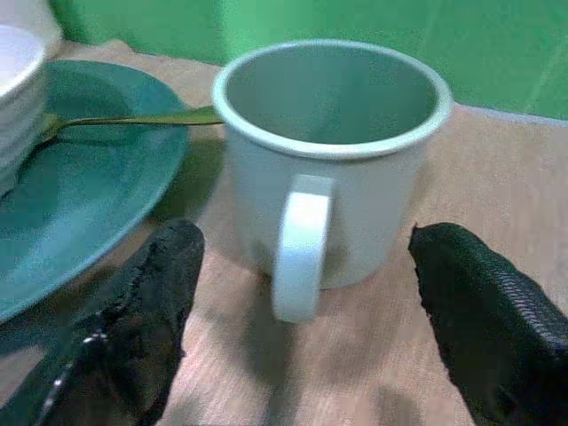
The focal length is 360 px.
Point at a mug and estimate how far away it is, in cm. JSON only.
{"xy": [330, 120], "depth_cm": 17.0}
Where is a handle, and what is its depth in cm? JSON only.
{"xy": [304, 222], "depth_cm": 9.7}
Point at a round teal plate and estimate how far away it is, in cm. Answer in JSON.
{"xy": [83, 191], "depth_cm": 19.1}
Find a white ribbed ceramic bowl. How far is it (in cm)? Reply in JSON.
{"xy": [22, 99], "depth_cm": 15.7}
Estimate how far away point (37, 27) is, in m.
0.32
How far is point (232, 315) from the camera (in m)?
0.14
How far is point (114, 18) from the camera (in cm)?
31.5
